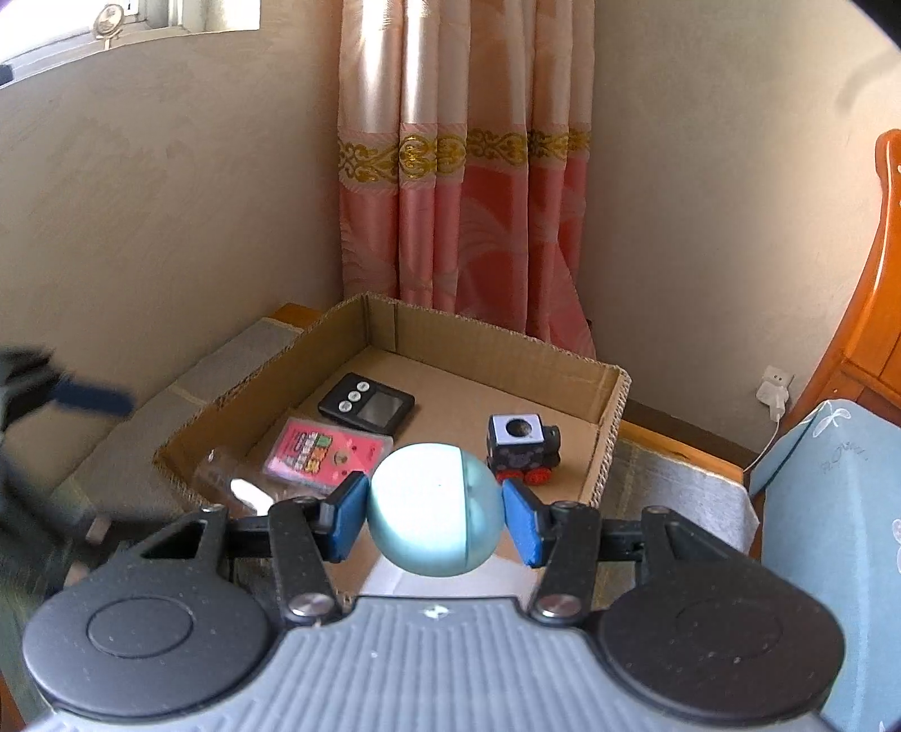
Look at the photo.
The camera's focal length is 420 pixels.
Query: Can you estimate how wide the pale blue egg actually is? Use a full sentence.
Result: A gripper closing on the pale blue egg needs an opening of about 4.2 centimetres.
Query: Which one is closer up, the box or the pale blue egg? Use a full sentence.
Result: The box and the pale blue egg differ in depth, and the closer of them is the pale blue egg.
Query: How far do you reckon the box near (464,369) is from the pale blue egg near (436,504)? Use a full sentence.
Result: The distance of the box near (464,369) from the pale blue egg near (436,504) is about 27.2 centimetres.
